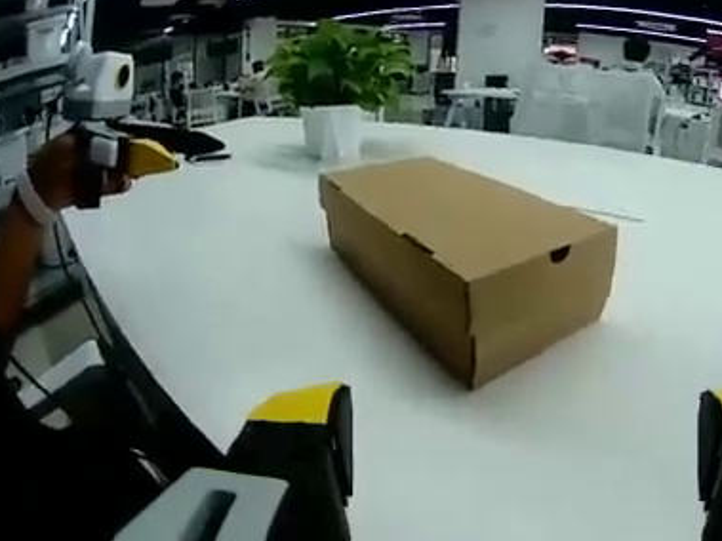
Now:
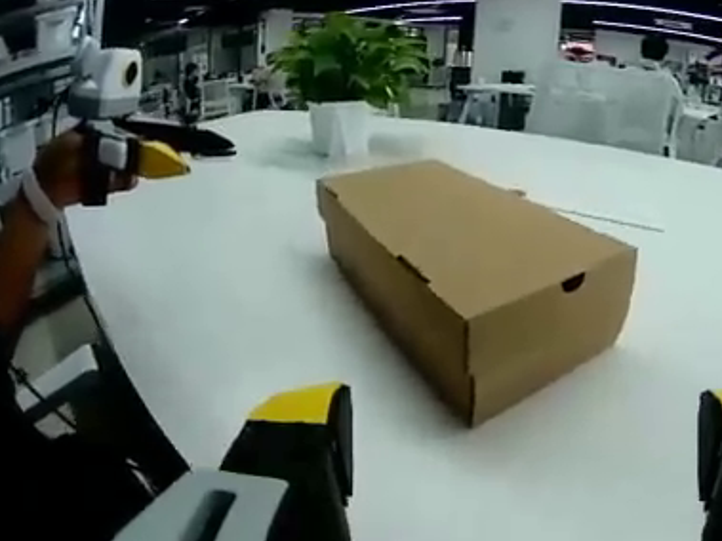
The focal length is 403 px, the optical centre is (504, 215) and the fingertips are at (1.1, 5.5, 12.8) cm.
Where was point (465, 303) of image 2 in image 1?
[465, 269]
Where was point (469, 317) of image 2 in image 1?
[470, 279]
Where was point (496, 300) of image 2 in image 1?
[493, 266]
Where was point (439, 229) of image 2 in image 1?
[439, 211]
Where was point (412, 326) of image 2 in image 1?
[413, 298]
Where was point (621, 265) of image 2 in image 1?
[603, 243]
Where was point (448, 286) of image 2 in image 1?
[449, 256]
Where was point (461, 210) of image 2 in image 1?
[456, 197]
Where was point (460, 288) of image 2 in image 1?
[459, 258]
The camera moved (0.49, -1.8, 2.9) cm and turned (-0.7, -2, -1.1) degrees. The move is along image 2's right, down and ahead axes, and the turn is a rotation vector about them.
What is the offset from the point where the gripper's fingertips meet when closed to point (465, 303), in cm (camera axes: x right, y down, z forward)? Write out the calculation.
In image 1: (465, 269)
Lens distortion: small
Without the rotation = (465, 269) rotated by (0.7, 2, 1.1) degrees = (478, 263)
Shift in y = 263 - 303 = -40 px
Pixels from centre = 263 - 215 = 48 px
Depth = (focal length · move down - pixels from centre · move ahead) / shift = (403 · (-1.8) - 48 · 2.9) / (-40) = (-725.4 - 139.2) / (-40) = -864.6 / (-40) = 21.6 cm
Right of the camera = (x - centre x) · depth / focal length = (465 - 504) · 21.6 / 403 = -2.1 cm
Down from the camera = (y - centre y) · depth / focal length = (303 - 215) · 21.6 / 403 = 4.7 cm
Offset = (right, down, depth) - fingertips = (-2.1, 4.7, 21.6) - (1.1, 5.5, 12.8) = (-3.2, -0.8, 8.8) cm
Would the fingertips close on that exact spot? no
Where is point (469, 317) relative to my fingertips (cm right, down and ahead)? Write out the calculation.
In image 1: (470, 279)
Lens distortion: small
Without the rotation = (470, 279) rotated by (0.7, 2, 1.1) degrees = (483, 273)
Shift in y = 273 - 317 = -44 px
Pixels from centre = 273 - 215 = 58 px
Depth = (focal length · move down - pixels from centre · move ahead) / shift = (403 · (-1.8) - 58 · 2.9) / (-44) = (-725.4 - 168.2) / (-44) = -893.6 / (-44) = 20.3 cm
Right of the camera = (x - centre x) · depth / focal length = (469 - 504) · 20.3 / 403 = -1.8 cm
Down from the camera = (y - centre y) · depth / focal length = (317 - 215) · 20.3 / 403 = 5.1 cm
Offset = (right, down, depth) - fingertips = (-1.8, 5.1, 20.3) - (1.1, 5.5, 12.8) = (-2.9, -0.4, 7.5) cm
Would the fingertips close on that exact spot? no
